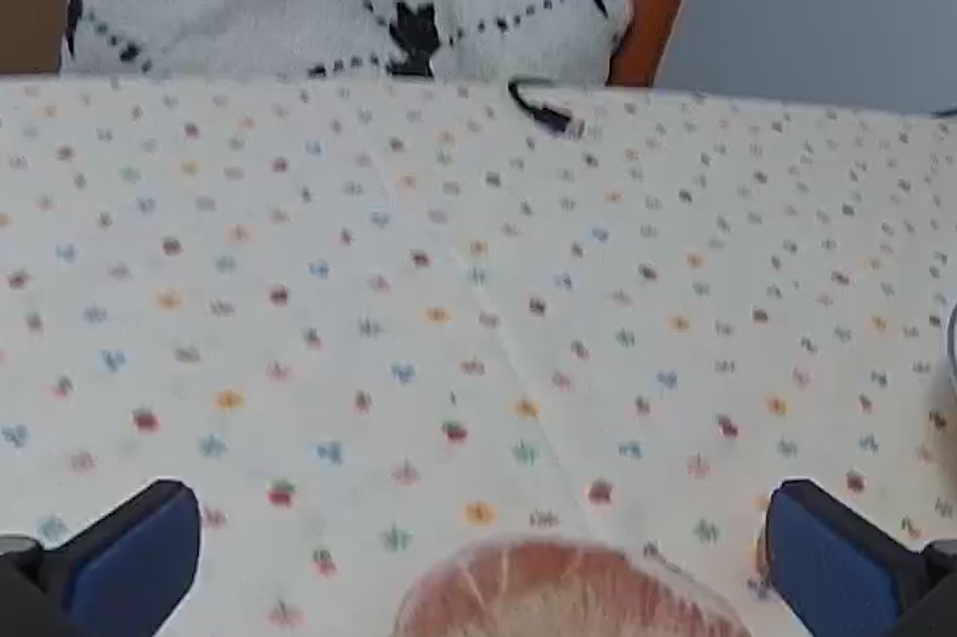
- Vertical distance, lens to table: 20.0 cm
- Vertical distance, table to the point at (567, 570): 2.0 cm
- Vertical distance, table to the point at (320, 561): 0.0 cm
